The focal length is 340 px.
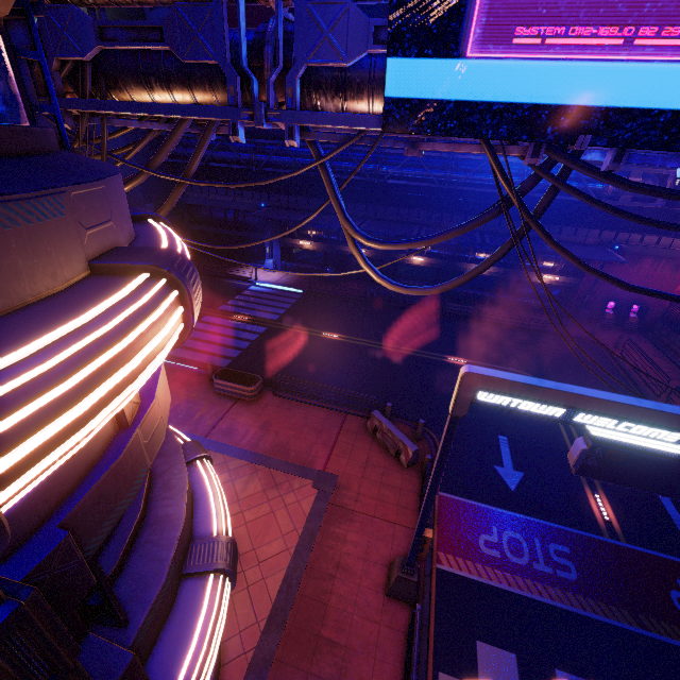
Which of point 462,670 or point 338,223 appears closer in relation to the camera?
point 462,670

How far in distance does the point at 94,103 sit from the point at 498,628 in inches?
598

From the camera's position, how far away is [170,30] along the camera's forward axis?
5.69 meters

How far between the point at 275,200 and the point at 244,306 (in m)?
10.7

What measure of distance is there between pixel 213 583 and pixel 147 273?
4.73 meters

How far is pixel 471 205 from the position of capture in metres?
25.6

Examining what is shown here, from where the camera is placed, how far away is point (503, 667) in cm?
820

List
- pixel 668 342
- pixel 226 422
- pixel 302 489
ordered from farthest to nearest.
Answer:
pixel 668 342
pixel 226 422
pixel 302 489

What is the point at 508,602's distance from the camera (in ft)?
30.9

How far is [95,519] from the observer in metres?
3.07

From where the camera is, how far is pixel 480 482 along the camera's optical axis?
12852 millimetres

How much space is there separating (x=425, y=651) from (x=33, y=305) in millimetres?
10621

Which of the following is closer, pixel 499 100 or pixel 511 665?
pixel 499 100

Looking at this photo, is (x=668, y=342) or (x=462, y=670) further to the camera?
(x=668, y=342)

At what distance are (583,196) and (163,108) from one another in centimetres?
748

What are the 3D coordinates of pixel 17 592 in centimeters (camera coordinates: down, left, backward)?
(168, 215, -227)

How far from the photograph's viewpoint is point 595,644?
8.73 meters

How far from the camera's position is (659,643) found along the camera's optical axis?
29.0 ft

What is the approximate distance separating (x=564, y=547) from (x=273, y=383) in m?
13.2

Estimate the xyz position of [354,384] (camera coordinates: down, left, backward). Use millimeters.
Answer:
(2300, -748, -17734)

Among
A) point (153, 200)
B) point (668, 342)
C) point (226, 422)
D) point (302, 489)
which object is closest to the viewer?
point (302, 489)

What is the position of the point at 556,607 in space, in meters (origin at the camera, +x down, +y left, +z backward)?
(7.39, -5.98, -9.41)

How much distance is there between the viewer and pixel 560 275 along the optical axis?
26.0 meters
